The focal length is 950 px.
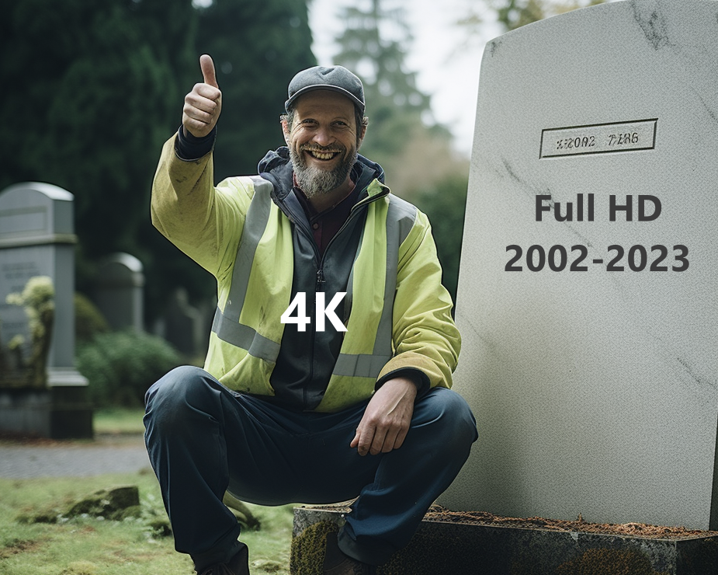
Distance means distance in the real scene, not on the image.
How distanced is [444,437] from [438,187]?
12.2 metres

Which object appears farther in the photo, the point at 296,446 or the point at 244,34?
the point at 244,34

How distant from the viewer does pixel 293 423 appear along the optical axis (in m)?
2.67

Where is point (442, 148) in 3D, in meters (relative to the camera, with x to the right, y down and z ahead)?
(3.45, -5.75, 39.15)

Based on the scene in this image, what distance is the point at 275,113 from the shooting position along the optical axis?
66.3 feet

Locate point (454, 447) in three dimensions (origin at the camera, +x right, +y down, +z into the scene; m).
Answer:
(0.25, 0.42, 2.50)

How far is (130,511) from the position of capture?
4411 mm

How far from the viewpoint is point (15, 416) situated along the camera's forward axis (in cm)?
934

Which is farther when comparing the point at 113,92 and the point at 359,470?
the point at 113,92

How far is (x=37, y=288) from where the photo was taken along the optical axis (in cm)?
905

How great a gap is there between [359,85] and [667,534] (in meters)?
1.57

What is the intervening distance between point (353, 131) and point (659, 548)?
146 centimetres

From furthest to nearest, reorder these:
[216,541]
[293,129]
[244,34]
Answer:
[244,34] → [293,129] → [216,541]

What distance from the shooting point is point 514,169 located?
10.1 ft

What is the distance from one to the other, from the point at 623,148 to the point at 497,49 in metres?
0.62

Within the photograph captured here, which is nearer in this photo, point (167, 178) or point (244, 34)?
point (167, 178)

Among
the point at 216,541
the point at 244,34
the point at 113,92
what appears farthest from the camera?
the point at 244,34

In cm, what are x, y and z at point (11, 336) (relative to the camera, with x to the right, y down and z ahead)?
(-347, 49, 955)

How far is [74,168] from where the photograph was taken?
14.4 metres

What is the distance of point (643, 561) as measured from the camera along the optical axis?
7.90ft

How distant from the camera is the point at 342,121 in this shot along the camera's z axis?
2849 millimetres

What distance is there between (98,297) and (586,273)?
1312 cm

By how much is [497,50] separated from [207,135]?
117 centimetres
